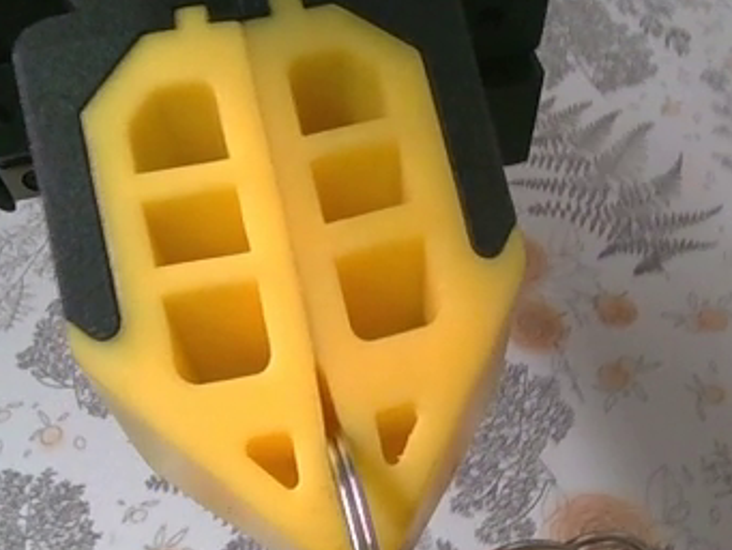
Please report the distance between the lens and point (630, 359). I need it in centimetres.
37 cm

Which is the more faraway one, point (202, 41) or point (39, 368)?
point (39, 368)

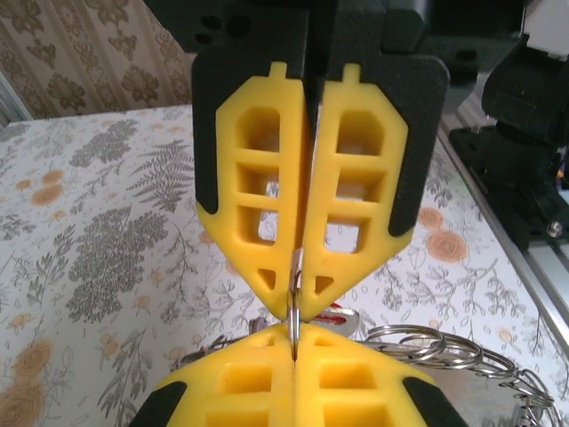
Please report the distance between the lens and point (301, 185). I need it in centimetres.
9 cm

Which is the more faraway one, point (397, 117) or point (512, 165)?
point (512, 165)

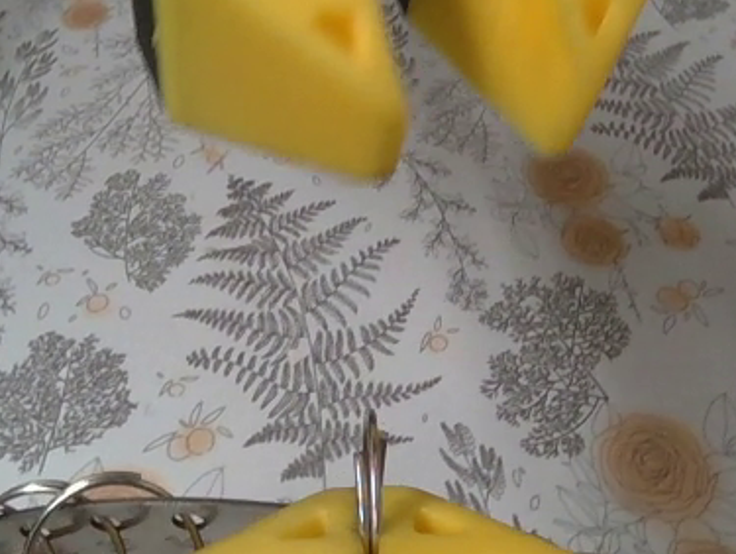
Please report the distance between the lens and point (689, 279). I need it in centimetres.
33 cm

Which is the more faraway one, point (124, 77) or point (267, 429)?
point (124, 77)

